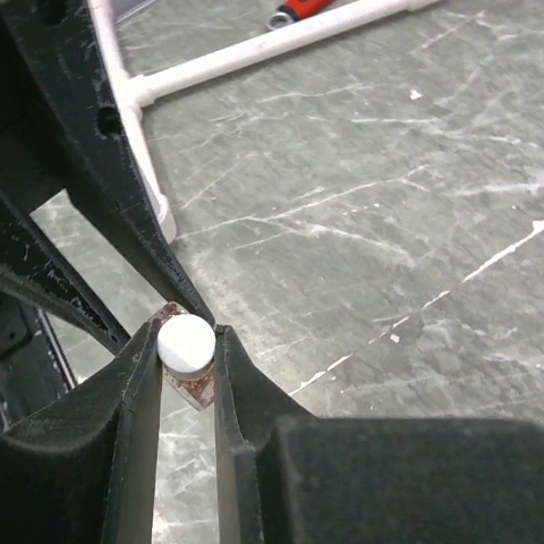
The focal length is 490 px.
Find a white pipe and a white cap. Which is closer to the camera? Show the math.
White pipe: at (332, 27), depth ≈ 53.6 cm
White cap: at (185, 337), depth ≈ 13.0 cm
Compare the depths: 13.0 < 53.6
Closer: white cap
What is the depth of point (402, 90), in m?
0.51
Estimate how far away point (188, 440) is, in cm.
40.8
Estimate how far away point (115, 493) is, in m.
0.07
